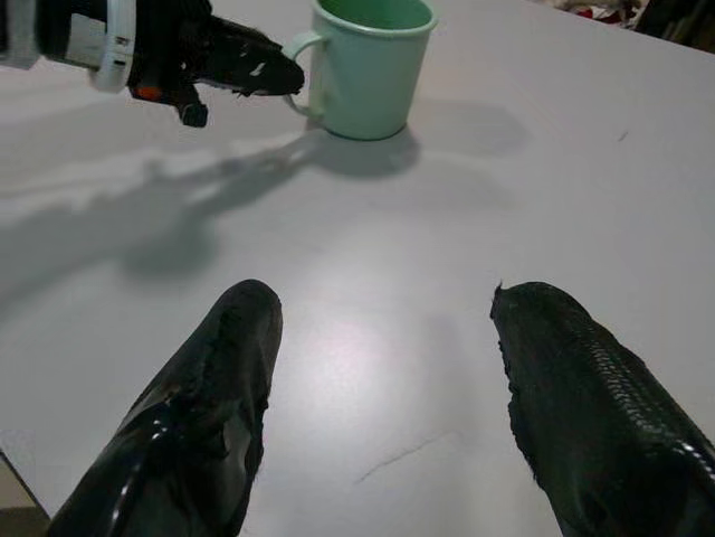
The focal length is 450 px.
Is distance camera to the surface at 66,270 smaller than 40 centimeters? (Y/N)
Y
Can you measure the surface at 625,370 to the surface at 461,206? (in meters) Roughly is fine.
Approximately 0.23 meters
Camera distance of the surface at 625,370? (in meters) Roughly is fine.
Approximately 0.06 meters
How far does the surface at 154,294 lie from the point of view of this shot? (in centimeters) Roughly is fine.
Approximately 22 centimeters
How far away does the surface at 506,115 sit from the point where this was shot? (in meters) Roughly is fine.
Approximately 0.37 meters
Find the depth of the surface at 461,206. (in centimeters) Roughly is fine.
Approximately 29 centimeters
